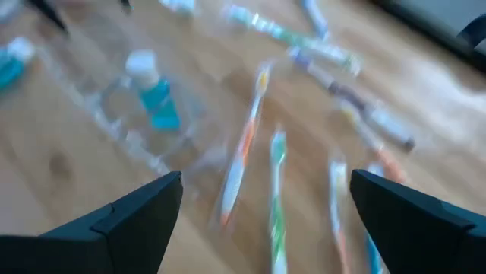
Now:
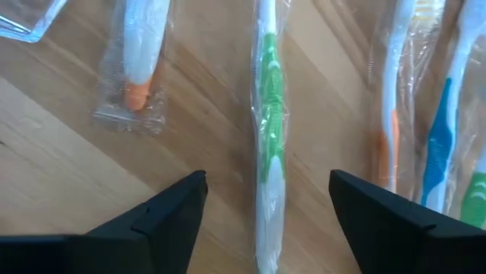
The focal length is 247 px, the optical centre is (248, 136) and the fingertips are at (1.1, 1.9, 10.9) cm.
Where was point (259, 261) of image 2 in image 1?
out of view
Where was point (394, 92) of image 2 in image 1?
[337, 217]
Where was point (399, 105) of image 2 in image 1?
[341, 225]
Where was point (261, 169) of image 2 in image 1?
[273, 256]
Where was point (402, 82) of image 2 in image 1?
[339, 213]
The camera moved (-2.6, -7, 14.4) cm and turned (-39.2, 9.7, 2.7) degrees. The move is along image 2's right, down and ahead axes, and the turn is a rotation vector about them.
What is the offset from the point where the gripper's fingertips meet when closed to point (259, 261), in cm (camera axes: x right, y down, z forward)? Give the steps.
In image 1: out of view, so can't triangulate
Depth by eye ≈ 10.0 cm
Right of the camera = (x − centre x) × depth ÷ focal length = (259 − 248) × 10.0 ÷ 247 = 0.4 cm
Down from the camera = (y − centre y) × depth ÷ focal length = (261 − 136) × 10.0 ÷ 247 = 5.1 cm
From the fingertips = (right, down, depth) − fingertips = (0.4, 5.1, 10.0) − (1.1, 1.9, 10.9) = (-0.7, 3.2, -0.9) cm
Between the fingers? no
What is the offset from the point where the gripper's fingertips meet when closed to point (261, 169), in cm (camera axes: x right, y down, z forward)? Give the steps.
In image 1: (273, 256)
Lens distortion: small
With the camera's turn undone = (273, 256) rotated by (39.2, -9.7, -2.7) degrees = (230, 77)
Parallax in y = 77 − 169 = -92 px
Pixels from centre = 77 − 136 = -59 px
Depth = (focal length × move down − pixels from centre × move ahead) ÷ parallax = (247 × (-7) − (-59) × 14.4) ÷ (-92) = (-1729 − (-849.6)) ÷ (-92) = -879.4 ÷ (-92) = 9.6 cm
Right of the camera = (x − centre x) × depth ÷ focal length = (261 − 248) × 9.6 ÷ 247 = 0.5 cm
Down from the camera = (y − centre y) × depth ÷ focal length = (169 − 136) × 9.6 ÷ 247 = 1.3 cm
From the fingertips = (right, down, depth) − fingertips = (0.5, 1.3, 9.6) − (1.1, 1.9, 10.9) = (-0.6, -0.6, -1.3) cm
Between the fingers? maybe
